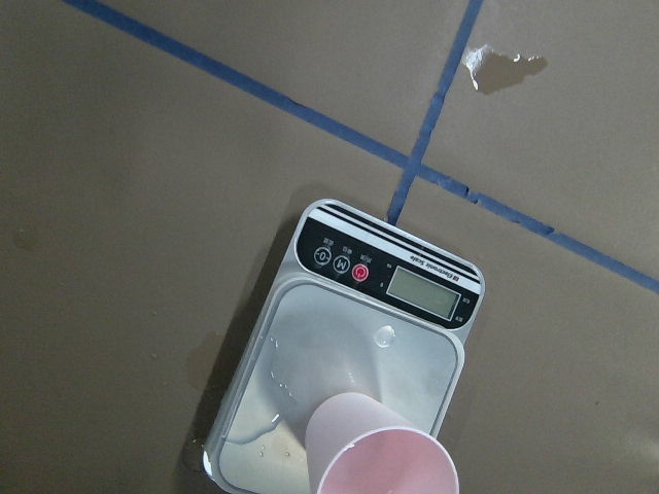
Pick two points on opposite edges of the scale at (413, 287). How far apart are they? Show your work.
Physical size ≈ 17.2 cm
Opposite edges: (252, 333), (444, 415)
Apparent size = √((444 - 252)² + (415 - 333)²) = 209 px
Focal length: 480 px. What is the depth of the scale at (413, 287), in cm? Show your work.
Distance = focal length · physical size / apparent size = 480 · 17.2 / 209 = 39.5 cm
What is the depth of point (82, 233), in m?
0.33
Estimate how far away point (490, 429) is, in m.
0.41
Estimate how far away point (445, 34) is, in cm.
39.1
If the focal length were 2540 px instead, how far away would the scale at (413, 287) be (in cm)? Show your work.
Distance = focal length · physical size / apparent size = 2540 · 17.2 / 209 = 209.0 cm
